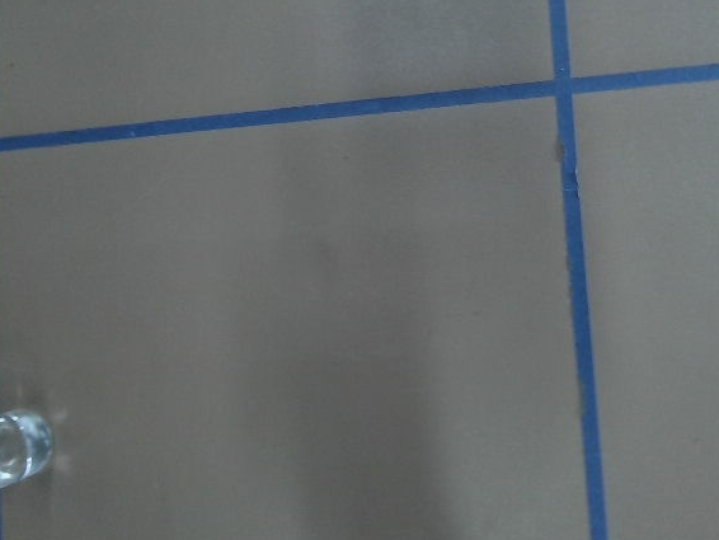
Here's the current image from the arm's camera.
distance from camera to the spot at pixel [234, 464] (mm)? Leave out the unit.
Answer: 389
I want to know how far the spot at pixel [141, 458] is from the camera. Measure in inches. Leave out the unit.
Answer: 15.7
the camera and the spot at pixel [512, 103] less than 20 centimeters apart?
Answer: Nope.
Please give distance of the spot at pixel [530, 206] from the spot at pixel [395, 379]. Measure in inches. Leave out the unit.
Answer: 5.5
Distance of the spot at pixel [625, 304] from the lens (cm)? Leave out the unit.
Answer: 35.7
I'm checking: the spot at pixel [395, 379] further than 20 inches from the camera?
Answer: Nope.
